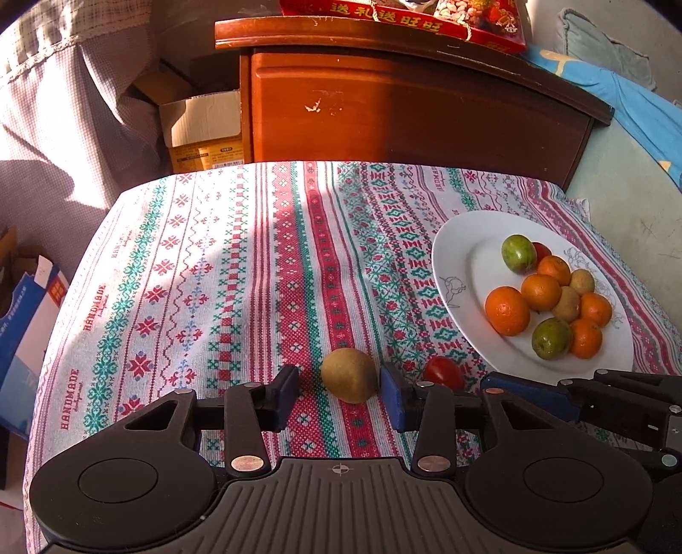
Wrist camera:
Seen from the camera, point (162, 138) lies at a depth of 38.7cm.
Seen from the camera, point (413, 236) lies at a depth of 25.2cm.
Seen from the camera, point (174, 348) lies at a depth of 17.1cm.
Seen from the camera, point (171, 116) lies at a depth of 35.7cm.
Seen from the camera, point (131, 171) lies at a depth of 37.1cm.
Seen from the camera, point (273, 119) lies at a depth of 28.4cm.
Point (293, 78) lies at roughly 25.4cm from the camera.
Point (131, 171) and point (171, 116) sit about 10.1cm from each other.
